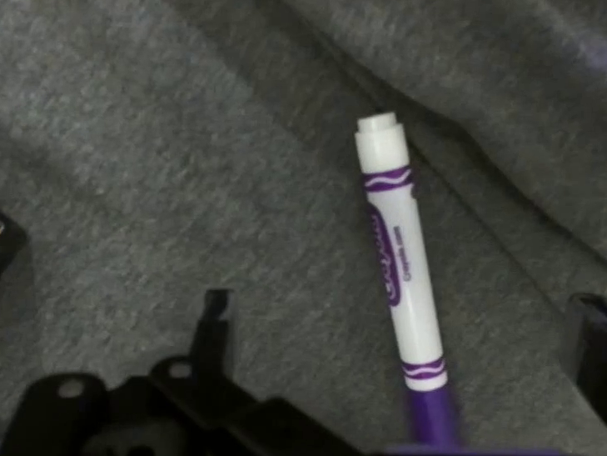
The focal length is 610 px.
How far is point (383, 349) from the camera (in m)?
0.217
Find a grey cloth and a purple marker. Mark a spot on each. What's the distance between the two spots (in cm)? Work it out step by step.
Grey cloth: at (133, 153), depth ~ 19.7 cm
Purple marker: at (410, 288), depth ~ 20.3 cm
Difference in the image plane ~ 10.0 cm
Depth difference = 20.3 - 19.7 = 0.6 cm
Straight-line distance = sqrt(difference in the image plane**2 + depth difference**2) = sqrt(10.0**2 + 0.6**2) = 10.0 cm
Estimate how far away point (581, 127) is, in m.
0.178
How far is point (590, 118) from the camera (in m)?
0.176
